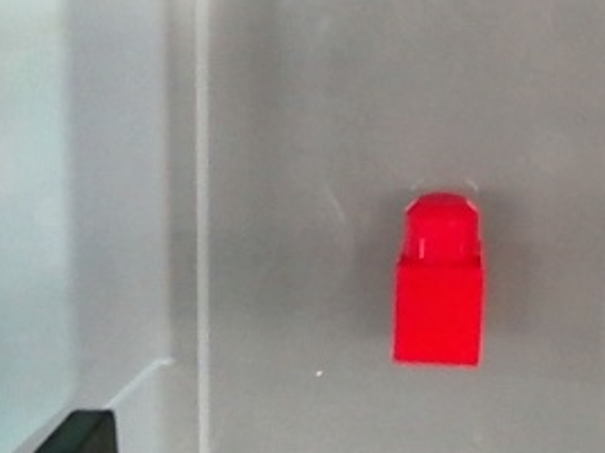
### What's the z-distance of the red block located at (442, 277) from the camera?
Its depth is about 293 millimeters.

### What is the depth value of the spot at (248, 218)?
Around 345 millimeters.

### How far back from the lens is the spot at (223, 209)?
Around 347 millimeters.

